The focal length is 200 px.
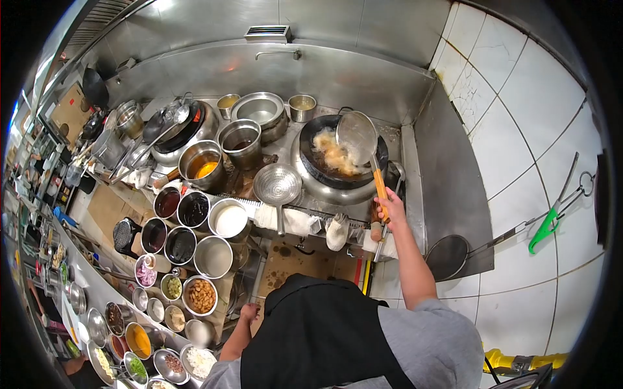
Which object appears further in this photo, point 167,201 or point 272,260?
point 272,260

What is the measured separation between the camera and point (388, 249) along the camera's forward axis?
81.4 cm

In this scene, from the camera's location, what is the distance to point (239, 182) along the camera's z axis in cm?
99.5

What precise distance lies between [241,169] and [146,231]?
23.68 inches

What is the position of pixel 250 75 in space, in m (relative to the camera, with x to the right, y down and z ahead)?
(-0.381, -0.843, 1.128)

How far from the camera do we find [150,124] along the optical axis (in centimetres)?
90.0

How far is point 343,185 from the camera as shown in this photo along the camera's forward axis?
2.944 feet

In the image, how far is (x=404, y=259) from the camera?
493 mm

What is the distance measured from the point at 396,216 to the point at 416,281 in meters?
0.212

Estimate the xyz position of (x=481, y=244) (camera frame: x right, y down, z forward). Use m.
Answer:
(0.549, 0.144, 0.433)

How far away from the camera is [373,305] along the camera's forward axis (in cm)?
32.8

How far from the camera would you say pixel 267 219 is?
0.861 m

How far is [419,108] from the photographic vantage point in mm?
1008

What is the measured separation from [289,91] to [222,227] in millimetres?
935

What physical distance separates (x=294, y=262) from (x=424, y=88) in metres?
1.474

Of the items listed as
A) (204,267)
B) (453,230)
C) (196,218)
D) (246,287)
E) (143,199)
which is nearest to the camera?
(453,230)

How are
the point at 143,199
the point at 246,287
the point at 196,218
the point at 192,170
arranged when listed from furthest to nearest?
1. the point at 143,199
2. the point at 246,287
3. the point at 192,170
4. the point at 196,218

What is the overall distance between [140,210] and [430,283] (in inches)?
90.03

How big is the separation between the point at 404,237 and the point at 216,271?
0.712m

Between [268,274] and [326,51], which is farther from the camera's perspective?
[268,274]

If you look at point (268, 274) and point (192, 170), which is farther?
point (268, 274)

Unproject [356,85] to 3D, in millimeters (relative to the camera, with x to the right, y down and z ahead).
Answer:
(309, -709, 1072)

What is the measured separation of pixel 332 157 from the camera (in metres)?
0.892
